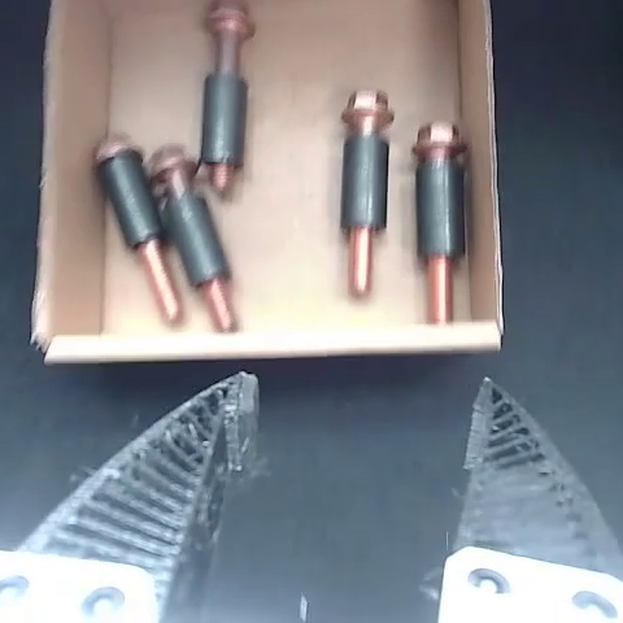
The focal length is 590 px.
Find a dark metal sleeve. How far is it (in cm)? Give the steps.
Position in the image: (365, 149)
Edge pixels: (363, 225), (366, 135)
Apparent size = sqrt((366 - 363)^2 + (225 - 135)^2) = 90 px
True size: about 3.6 cm
Distance from the camera = focal length * true size / apparent size = 590 * 3.6 / 90 = 23.6 cm
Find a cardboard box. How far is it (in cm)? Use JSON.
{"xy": [127, 61], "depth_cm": 26.2}
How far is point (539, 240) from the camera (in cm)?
23.3
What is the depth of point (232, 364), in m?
0.242
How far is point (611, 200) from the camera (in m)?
0.232
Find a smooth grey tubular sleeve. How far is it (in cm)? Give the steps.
Position in the image: (439, 175)
Edge pixels: (439, 158), (441, 254)
Apparent size = sqrt((441 - 439)^2 + (254 - 158)^2) = 96 px
True size: about 3.8 cm
Distance from the camera = focal length * true size / apparent size = 590 * 3.8 / 96 = 23.4 cm
